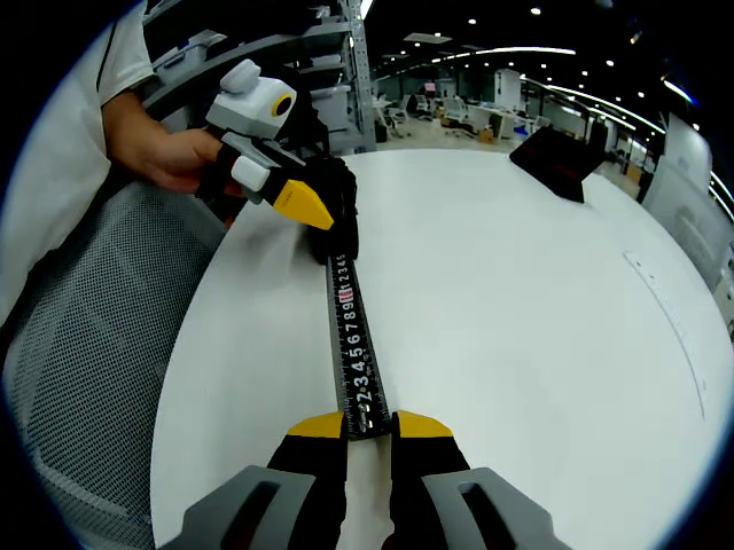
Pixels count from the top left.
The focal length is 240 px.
please estimate depth for pixel column 474, row 112
I need it in m. Digits only.
3.186

what is distance of the case at column 345, row 235 to the camera
I need it in m. Digits only.
0.210

The blade at column 350, row 355 is how far from the camera? I need it in m. Digits only.
0.140

Out of pixel column 543, row 391 and pixel column 521, row 131, which one is the farther away?
pixel column 521, row 131

Measure how much further back pixel column 513, row 301 is relative to pixel column 406, row 422. I need it in m. Digits only.
0.077

Guess how far pixel column 255, row 405 is from the lens. I need it in m. Digits only.
0.135

